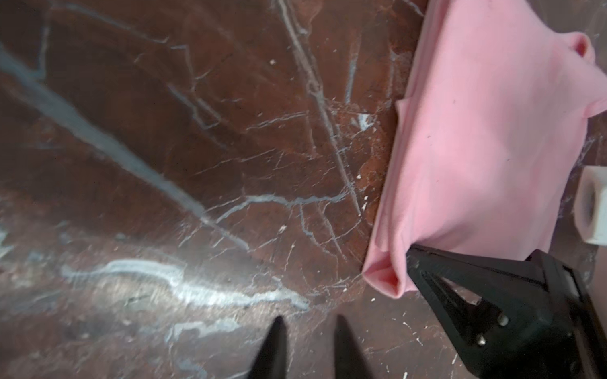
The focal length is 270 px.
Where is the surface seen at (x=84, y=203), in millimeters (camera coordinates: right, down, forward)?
(-89, 5, 113)

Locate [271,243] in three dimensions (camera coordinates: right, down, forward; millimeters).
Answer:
(-18, 28, 156)

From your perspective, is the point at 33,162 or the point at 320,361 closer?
the point at 33,162

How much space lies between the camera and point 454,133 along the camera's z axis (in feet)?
0.598

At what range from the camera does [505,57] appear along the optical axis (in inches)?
7.17

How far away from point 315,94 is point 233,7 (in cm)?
5.5

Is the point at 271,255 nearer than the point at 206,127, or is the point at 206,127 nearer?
the point at 206,127

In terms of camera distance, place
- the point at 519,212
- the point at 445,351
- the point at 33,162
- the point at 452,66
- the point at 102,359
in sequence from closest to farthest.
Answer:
the point at 33,162 < the point at 102,359 < the point at 452,66 < the point at 519,212 < the point at 445,351

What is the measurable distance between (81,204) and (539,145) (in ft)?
1.061

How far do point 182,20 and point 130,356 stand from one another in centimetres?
14.8

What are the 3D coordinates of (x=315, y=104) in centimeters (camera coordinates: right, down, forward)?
(0.7, -4.4, 14.8)

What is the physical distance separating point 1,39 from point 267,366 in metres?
0.131

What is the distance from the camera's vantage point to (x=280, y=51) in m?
0.133

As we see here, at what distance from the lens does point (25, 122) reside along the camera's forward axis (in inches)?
3.90

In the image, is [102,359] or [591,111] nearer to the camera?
[102,359]

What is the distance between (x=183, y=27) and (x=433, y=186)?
0.561 ft

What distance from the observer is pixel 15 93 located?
96 millimetres

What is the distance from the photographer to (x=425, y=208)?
191 millimetres

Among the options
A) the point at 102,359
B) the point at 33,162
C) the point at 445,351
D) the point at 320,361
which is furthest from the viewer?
the point at 445,351

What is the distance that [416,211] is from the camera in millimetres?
189

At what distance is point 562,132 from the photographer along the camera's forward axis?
0.242 meters

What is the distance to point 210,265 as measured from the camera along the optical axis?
0.143 metres

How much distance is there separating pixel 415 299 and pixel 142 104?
232 millimetres
